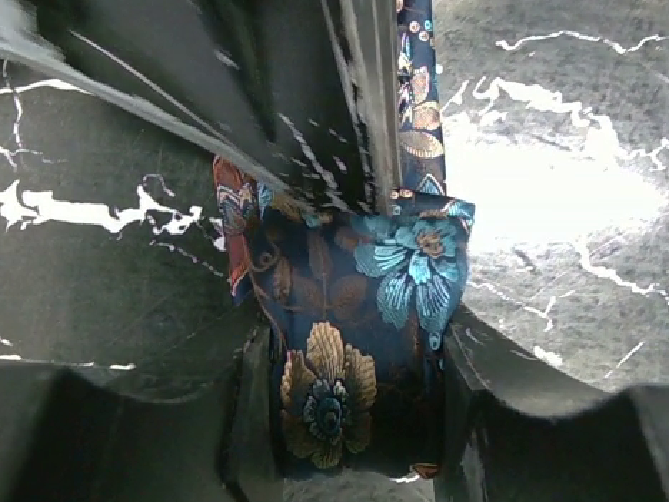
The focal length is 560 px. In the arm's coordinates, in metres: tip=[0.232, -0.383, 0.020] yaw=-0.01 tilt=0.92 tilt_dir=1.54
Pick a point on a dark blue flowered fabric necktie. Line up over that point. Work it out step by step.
Dark blue flowered fabric necktie: pixel (358, 293)
Spot straight below the gripper: (363, 286)
Error right in the picture ≈ -0.002 m
Error up in the picture ≈ 0.003 m
Picture right, in the arm's axes = (cos(yaw), sin(yaw)) = (cos(-0.01), sin(-0.01)) = (1.000, -0.010)
Picture up, in the arm's axes = (-sin(yaw), cos(yaw)) = (0.010, 1.000)
Move = error right × picture right + error up × picture up = -0.002 × (1.000, -0.010) + 0.003 × (0.010, 1.000) = (-0.002, 0.003) m
New position = tip + move = (0.232, -0.383) + (-0.002, 0.003) = (0.230, -0.380) m
Distance to move = √((-0.002)² + 0.003²) = 0.004 m
Lined up before the move (within 0.02 m)? 0.004 < 0.02, so yes
